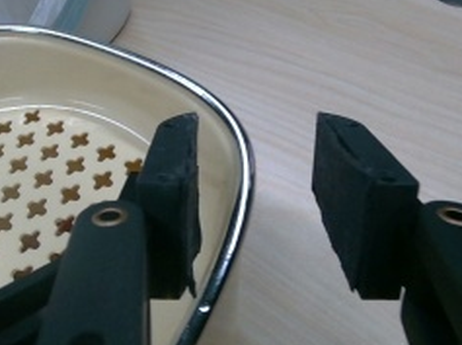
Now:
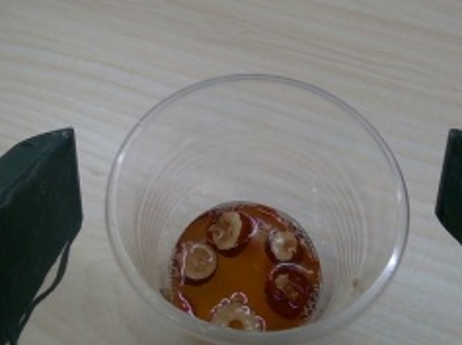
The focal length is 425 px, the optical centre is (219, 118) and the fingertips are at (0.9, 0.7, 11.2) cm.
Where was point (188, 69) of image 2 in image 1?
[420, 93]
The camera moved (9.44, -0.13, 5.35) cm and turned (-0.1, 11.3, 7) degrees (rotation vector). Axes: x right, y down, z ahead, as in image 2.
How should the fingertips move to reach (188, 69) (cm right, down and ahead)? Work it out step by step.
Same point in image 1: (420, 93)
Lens distortion: small
Without the rotation = (420, 93) rotated by (0.1, -11.3, -7) degrees = (321, 76)
Parallax in x = 321 − 188 = 133 px
Pixels from centre = 321 − 219 = 102 px
Depth = (focal length × move right − pixels from centre × move ahead) ÷ parallax = (425 × 9.44 − 102 × 5.35) ÷ 133 = (4012 − 545.7) ÷ 133 = 3466.3 ÷ 133 = 26.1 cm
Right of the camera = (x − centre x) × depth ÷ focal length = (188 − 219) × 26.1 ÷ 425 = -1.9 cm
Down from the camera = (y − centre y) × depth ÷ focal length = (69 − 118) × 26.1 ÷ 425 = -3.0 cm
Offset = (right, down, depth) − fingertips = (-1.9, -3.0, 26.1) − (0.9, 0.7, 11.2) = (-2.8, -3.7, 14.9) cm
Between the fingers? no
